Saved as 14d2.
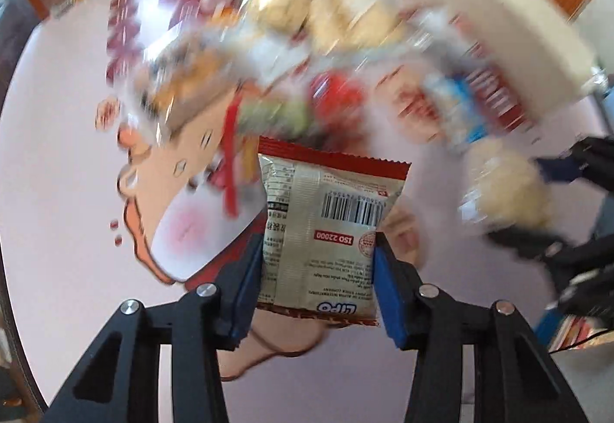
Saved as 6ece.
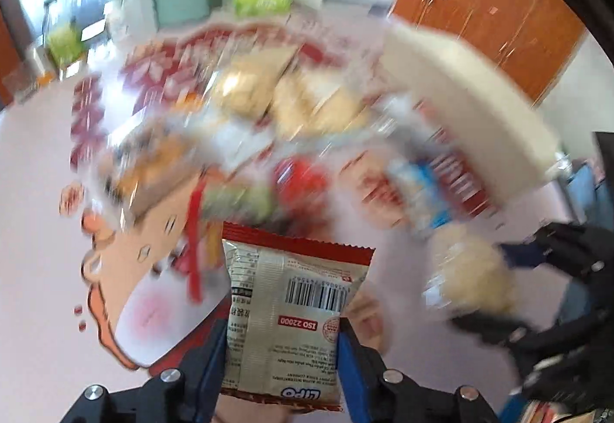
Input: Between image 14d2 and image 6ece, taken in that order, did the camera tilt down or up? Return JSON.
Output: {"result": "up"}
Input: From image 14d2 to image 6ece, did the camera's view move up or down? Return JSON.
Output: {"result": "up"}
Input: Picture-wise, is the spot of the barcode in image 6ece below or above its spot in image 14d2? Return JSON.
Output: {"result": "below"}
